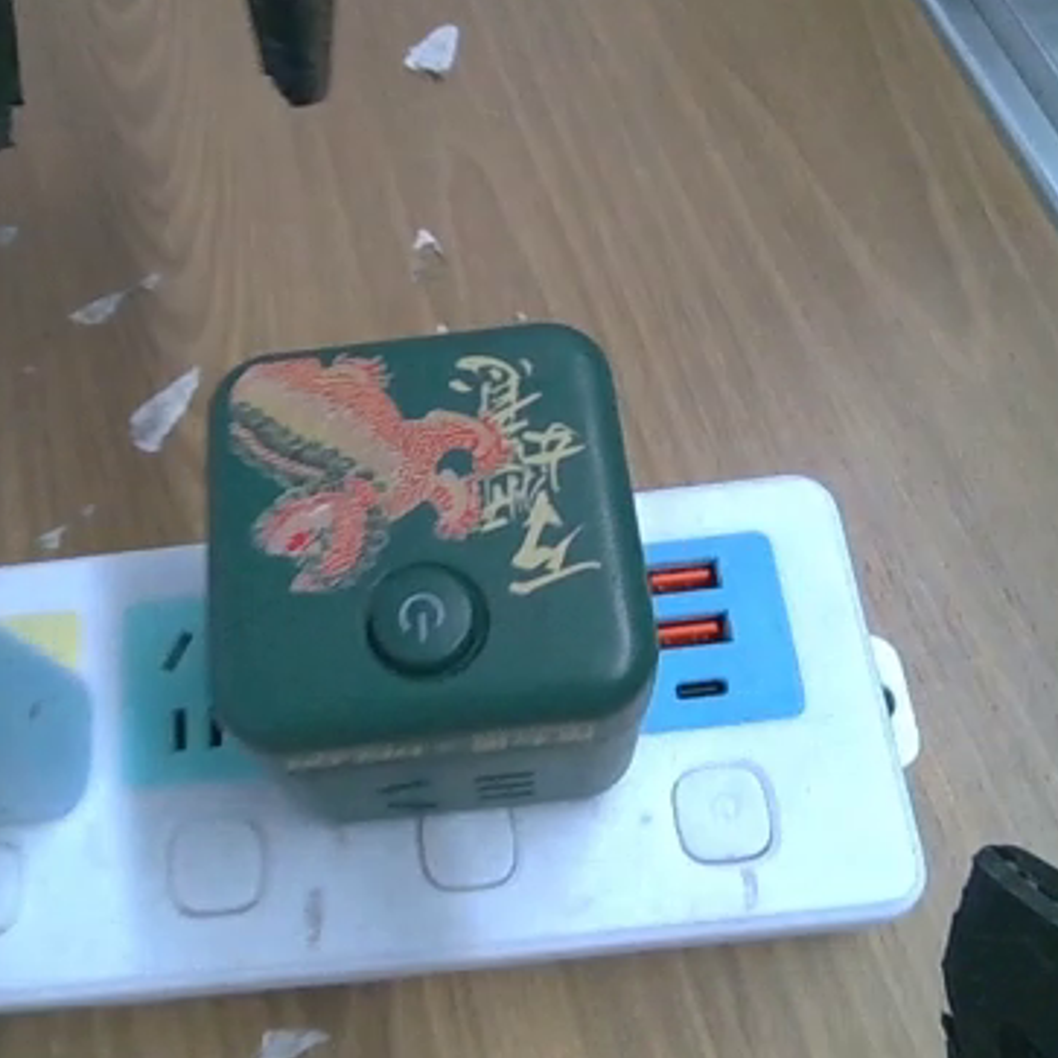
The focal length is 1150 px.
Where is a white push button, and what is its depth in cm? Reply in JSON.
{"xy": [724, 817], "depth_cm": 18.5}
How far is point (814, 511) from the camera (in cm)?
20.5
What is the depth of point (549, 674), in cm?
13.8
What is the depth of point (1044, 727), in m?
0.216
